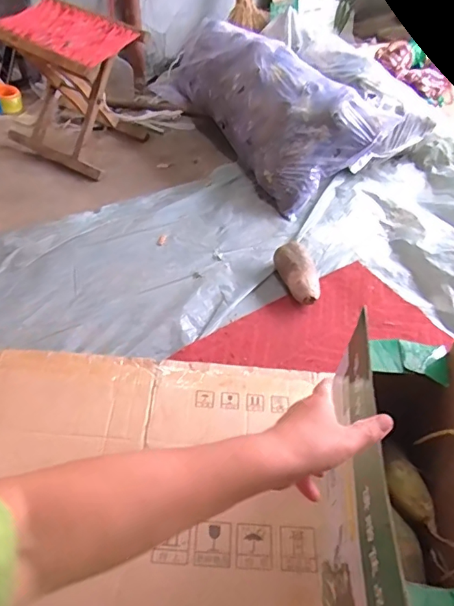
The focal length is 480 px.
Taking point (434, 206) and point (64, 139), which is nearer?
point (434, 206)

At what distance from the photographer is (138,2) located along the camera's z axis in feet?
4.820

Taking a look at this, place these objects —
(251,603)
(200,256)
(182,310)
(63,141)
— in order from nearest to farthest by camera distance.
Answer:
(251,603) → (182,310) → (200,256) → (63,141)

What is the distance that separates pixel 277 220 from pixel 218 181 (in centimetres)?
21.9

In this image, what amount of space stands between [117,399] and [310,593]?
442 mm

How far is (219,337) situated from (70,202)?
626 mm

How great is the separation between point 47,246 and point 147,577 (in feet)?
2.463

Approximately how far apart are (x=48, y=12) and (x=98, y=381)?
0.988m

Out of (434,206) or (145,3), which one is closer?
(434,206)

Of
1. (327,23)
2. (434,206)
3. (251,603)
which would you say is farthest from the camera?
(327,23)

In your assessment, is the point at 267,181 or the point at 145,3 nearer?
the point at 267,181

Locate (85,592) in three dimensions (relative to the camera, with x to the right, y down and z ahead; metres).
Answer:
(-0.198, 0.403, 0.665)

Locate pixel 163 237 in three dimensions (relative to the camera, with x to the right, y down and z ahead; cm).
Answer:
(-15.8, -16.3, 117.8)

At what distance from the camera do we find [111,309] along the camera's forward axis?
1.021m

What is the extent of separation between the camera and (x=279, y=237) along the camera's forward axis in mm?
1197

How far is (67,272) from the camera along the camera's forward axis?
1.074m

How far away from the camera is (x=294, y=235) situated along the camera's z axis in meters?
1.206

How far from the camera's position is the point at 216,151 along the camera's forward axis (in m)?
1.435

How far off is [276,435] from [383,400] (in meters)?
0.424

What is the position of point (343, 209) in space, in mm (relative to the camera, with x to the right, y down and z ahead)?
(315, -252, 1288)

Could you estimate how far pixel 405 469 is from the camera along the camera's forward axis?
26.09 inches

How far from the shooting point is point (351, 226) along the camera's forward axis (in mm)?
1245

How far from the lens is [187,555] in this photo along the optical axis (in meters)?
0.707
